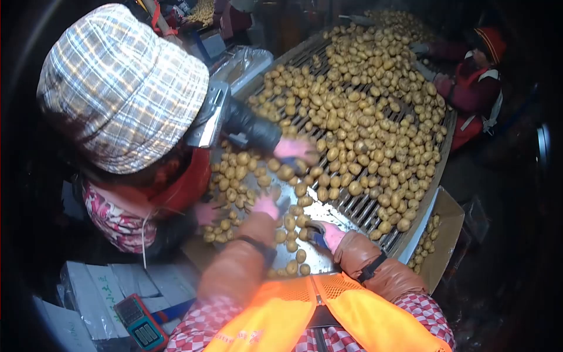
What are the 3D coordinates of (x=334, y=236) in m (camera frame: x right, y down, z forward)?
(0.159, 0.179, 0.445)

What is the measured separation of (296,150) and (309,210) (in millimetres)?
224

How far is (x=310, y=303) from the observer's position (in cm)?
23.9

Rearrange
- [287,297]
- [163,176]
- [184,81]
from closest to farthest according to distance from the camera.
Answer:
1. [184,81]
2. [287,297]
3. [163,176]

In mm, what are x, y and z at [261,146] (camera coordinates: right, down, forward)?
(-48, -79, 601)

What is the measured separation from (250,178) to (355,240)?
0.466 meters

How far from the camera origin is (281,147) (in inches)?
24.33

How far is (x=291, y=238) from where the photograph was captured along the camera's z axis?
59.6 centimetres

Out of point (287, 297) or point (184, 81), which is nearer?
point (184, 81)

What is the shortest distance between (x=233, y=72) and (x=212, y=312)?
1202 mm

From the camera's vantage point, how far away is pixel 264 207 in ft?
1.899

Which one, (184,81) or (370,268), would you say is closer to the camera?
(184,81)

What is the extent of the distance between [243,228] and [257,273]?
13.3 cm

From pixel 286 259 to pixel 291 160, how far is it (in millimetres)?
355

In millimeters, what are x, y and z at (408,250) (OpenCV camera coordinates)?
(503, 303, 492)

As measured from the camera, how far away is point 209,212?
63.6cm

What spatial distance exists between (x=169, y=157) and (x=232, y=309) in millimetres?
323

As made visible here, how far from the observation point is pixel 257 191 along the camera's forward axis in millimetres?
686

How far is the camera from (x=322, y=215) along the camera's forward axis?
621 millimetres

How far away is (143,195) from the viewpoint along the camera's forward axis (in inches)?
12.25

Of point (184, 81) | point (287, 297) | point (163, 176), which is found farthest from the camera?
point (163, 176)

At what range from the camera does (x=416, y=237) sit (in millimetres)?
493

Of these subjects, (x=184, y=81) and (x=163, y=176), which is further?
(x=163, y=176)
